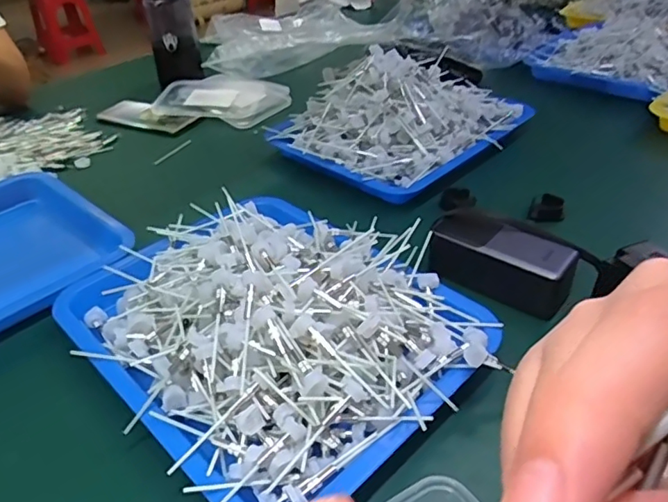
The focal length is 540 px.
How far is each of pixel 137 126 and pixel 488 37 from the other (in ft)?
2.22

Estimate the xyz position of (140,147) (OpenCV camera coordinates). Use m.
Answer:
(-0.288, -0.154, 0.812)

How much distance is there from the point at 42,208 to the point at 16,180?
0.178ft

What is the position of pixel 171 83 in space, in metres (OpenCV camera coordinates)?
(-0.298, -0.307, 0.998)

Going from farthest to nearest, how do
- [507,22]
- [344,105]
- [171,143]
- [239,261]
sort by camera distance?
[507,22]
[171,143]
[344,105]
[239,261]

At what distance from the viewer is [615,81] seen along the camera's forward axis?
2.918 ft

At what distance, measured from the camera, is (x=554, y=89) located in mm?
933

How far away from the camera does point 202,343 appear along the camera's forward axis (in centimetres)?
38.6

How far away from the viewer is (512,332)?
51.4 cm

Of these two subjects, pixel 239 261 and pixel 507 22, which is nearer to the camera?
pixel 239 261

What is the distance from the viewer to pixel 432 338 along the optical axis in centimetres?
42.1

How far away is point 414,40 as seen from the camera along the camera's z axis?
1.05 metres

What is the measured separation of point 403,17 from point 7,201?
79.6cm

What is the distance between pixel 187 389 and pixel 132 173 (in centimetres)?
45.0

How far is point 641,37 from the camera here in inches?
36.80

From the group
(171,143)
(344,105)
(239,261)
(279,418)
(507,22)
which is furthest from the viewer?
(507,22)

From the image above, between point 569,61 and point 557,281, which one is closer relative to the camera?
point 557,281

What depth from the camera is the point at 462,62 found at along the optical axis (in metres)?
1.03

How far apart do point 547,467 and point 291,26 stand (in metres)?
1.31

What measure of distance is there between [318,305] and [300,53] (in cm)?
80.8

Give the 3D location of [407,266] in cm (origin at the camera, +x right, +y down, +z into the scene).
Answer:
(6.8, 1.5, 50.7)

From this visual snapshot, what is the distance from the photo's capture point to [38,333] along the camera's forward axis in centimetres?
53.4

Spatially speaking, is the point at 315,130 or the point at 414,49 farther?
the point at 414,49
